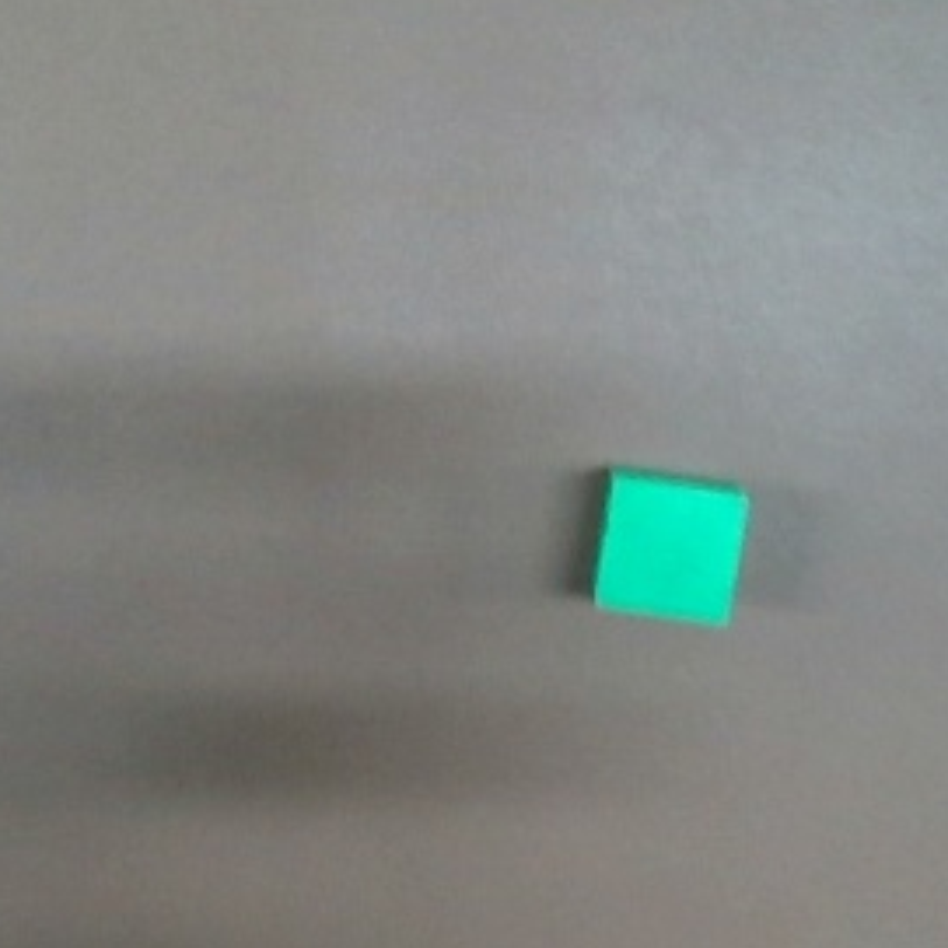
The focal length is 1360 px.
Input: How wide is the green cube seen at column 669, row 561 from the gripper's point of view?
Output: Maybe 3.6cm.
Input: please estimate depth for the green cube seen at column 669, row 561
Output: Its depth is about 35.9cm.
